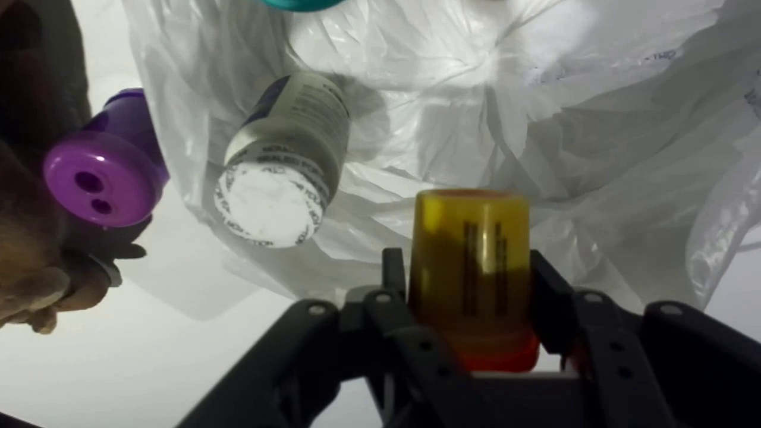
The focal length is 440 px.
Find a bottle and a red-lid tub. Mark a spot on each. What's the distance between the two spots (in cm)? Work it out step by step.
Bottle: pixel (291, 155), depth ≈ 15.3 cm
Red-lid tub: pixel (469, 261), depth ≈ 14.5 cm
Gap in the image plane ≈ 7.1 cm
Depth gap = 15.3 - 14.5 = 0.8 cm
Distance = √(gap in the image plane² + depth gap²) = √(7.1² + 0.8²) = 7.1 cm
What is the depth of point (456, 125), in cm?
21.8
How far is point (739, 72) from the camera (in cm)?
19.3
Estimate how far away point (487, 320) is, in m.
0.14
